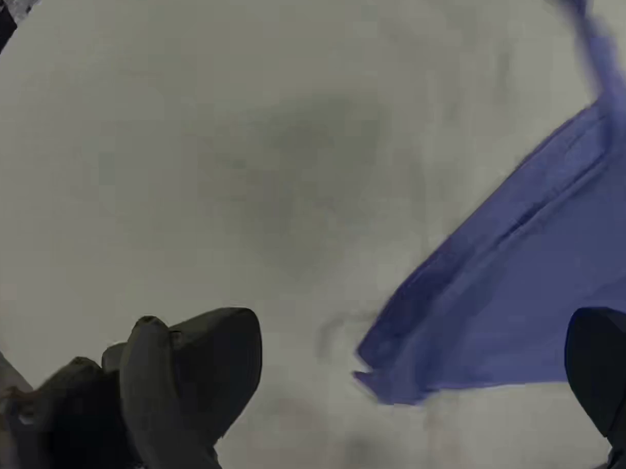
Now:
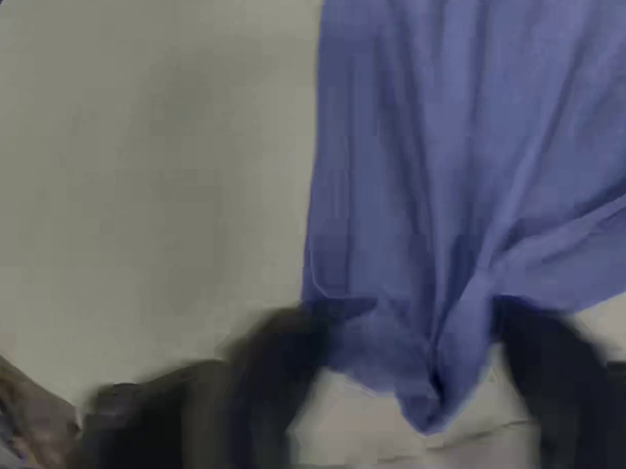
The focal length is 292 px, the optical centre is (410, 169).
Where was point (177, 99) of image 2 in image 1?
[298, 253]
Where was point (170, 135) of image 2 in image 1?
[291, 283]
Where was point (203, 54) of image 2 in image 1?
[323, 219]
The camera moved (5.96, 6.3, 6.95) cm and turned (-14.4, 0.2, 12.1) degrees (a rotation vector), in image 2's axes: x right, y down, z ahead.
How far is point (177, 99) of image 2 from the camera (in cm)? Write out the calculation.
Same point in image 1: (298, 253)
Lens distortion: too large to triangulate
Estimated depth ~ 12.3 cm
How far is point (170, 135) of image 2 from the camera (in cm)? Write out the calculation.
Same point in image 1: (291, 283)
Lens distortion: too large to triangulate
Estimated depth ~ 11.9 cm
